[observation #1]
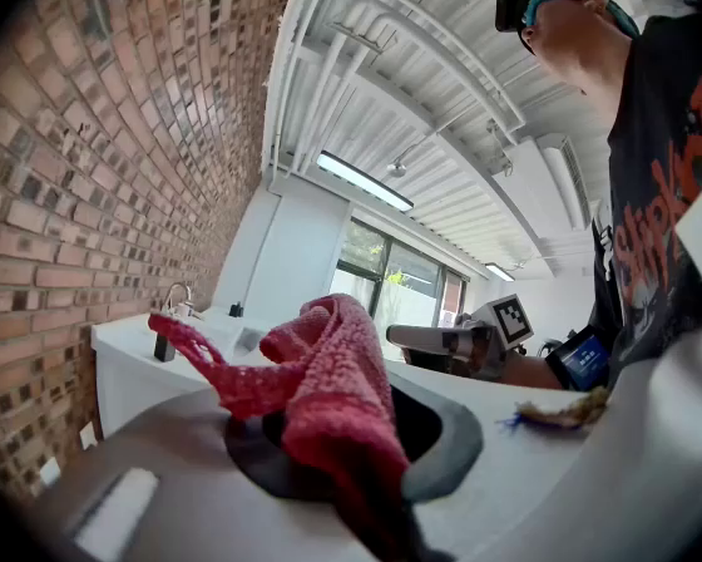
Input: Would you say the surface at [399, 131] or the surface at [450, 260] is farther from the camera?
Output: the surface at [450, 260]
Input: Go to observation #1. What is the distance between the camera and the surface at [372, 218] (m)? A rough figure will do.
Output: 3.0 metres
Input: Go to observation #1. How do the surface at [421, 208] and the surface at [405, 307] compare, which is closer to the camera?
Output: the surface at [421, 208]
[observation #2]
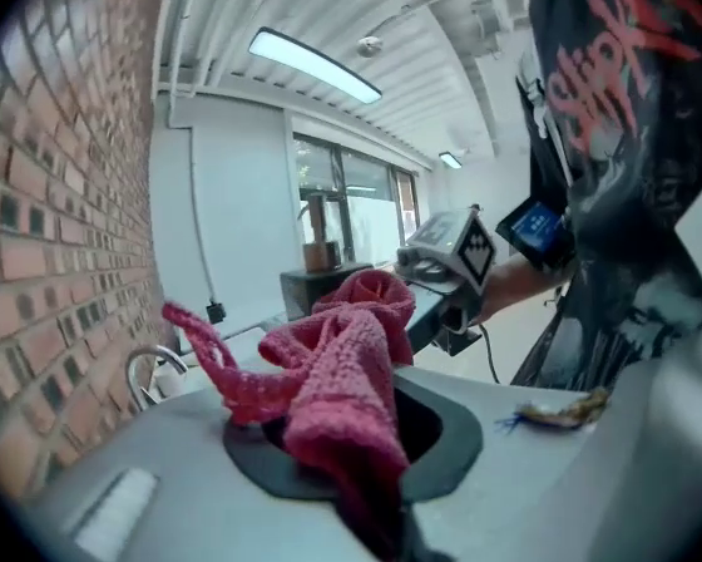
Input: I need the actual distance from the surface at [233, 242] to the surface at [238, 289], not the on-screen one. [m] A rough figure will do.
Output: 0.4 metres
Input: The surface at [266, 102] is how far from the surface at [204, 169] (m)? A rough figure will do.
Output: 1.0 metres
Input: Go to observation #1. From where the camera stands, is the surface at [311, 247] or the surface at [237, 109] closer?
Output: the surface at [237, 109]
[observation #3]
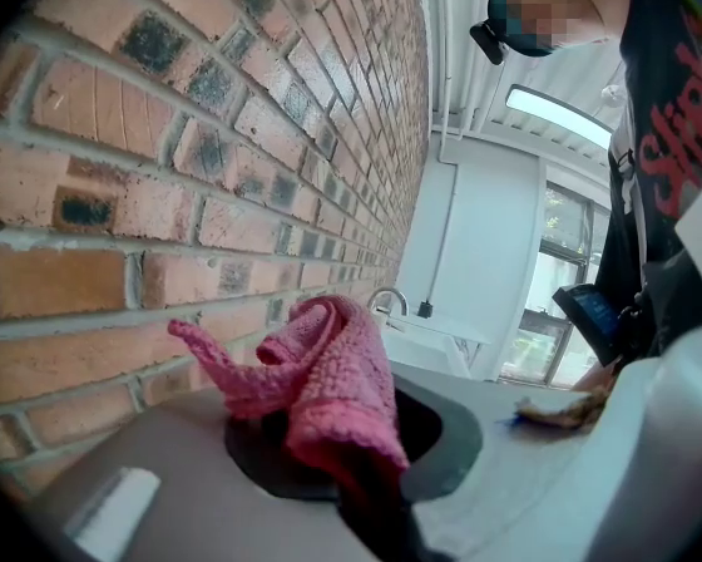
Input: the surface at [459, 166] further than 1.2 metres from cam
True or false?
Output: true
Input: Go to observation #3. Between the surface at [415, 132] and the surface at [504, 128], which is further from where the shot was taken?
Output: the surface at [504, 128]
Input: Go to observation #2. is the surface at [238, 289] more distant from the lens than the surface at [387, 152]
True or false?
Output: false
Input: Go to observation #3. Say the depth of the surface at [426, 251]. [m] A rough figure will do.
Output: 1.8 metres
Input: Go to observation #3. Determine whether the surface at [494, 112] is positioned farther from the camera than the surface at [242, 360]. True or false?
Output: true
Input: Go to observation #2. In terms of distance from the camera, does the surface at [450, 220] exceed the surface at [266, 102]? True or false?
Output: false
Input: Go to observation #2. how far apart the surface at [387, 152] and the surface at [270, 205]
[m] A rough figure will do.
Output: 2.4 metres
